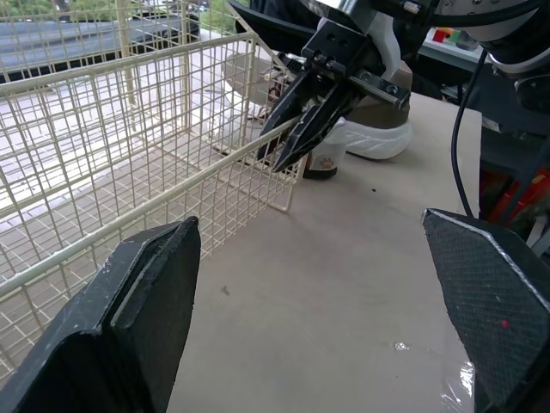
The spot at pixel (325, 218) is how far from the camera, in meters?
About 0.333 m.
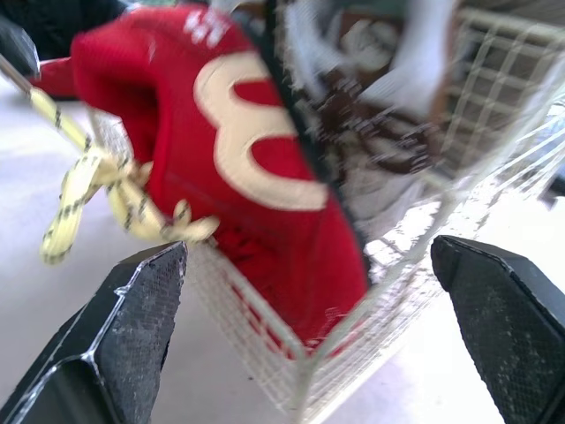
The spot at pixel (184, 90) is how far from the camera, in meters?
About 0.118 m.
